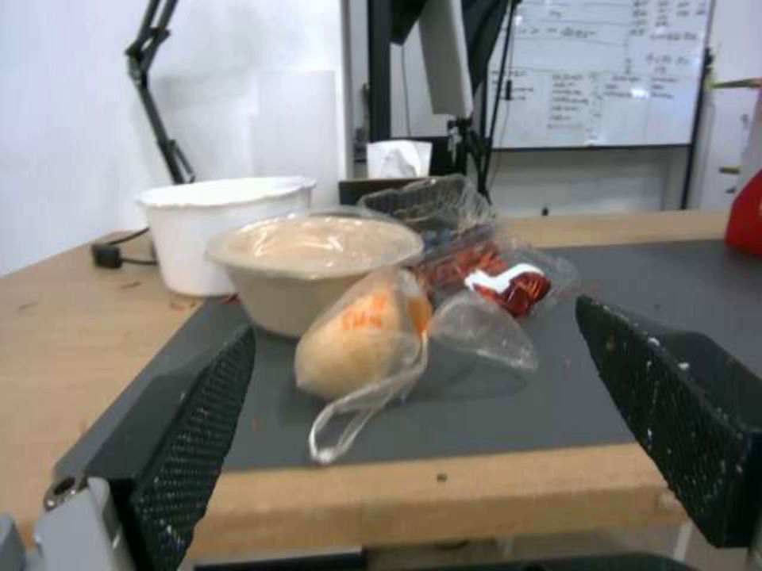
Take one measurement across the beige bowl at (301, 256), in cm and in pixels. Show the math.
Real size ≈ 15.5 cm
Opposite edges: (239, 297), (368, 214)
Size in pixels = √((368 - 239)² + (297 - 214)²) = 153 px
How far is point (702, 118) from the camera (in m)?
2.63
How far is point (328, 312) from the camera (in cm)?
26.1
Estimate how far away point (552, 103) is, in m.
2.50
